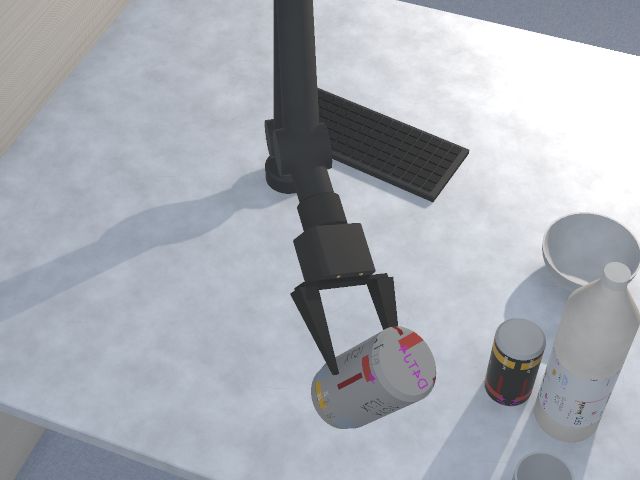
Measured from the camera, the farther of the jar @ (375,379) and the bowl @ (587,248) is the bowl.
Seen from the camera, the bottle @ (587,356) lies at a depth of 1.21 metres.
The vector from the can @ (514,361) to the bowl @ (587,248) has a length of 0.33 metres.
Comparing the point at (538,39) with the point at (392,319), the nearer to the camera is the point at (392,319).
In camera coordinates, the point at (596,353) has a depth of 1.20 metres.
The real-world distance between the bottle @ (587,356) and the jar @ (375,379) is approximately 0.27 metres.
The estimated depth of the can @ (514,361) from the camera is 1.31 metres.
